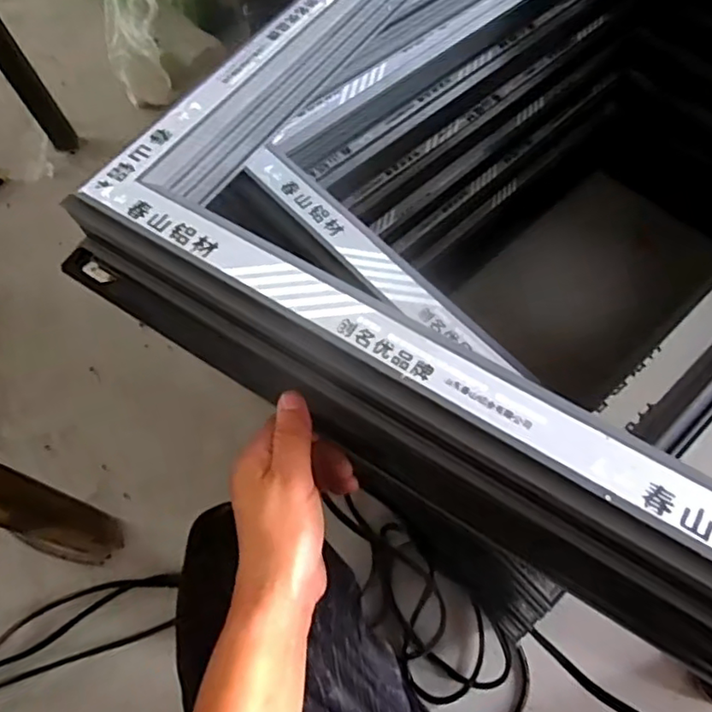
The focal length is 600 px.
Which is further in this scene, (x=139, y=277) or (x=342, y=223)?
(x=342, y=223)

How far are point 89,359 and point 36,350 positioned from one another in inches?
3.49

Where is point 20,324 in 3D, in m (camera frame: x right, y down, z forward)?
(-0.594, -0.067, 1.106)

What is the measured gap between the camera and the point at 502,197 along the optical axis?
1.055 meters

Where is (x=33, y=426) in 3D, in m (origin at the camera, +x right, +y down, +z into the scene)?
(-0.559, 0.114, 1.101)

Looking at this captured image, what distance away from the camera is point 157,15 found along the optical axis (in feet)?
4.212

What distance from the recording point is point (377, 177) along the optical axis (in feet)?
2.536

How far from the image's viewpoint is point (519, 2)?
2.346 feet

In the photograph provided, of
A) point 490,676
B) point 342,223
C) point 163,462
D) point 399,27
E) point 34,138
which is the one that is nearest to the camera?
point 342,223

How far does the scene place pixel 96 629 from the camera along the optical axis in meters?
0.985

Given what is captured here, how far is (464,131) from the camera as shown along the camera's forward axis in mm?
824

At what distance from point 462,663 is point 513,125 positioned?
80.6 centimetres

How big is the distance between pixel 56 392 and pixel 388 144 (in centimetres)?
77.3

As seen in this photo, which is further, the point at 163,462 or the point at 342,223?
the point at 163,462

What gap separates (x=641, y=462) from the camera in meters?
0.281

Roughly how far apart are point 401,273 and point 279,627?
0.243 meters

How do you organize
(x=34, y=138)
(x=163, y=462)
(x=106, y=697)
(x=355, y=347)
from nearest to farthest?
(x=355, y=347)
(x=106, y=697)
(x=163, y=462)
(x=34, y=138)

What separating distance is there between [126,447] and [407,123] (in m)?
0.770

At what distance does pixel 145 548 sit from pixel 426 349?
2.654ft

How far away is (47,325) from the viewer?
3.705ft

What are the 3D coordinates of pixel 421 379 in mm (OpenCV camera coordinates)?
(37, 10, 314)

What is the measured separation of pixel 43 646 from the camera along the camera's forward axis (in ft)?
3.157
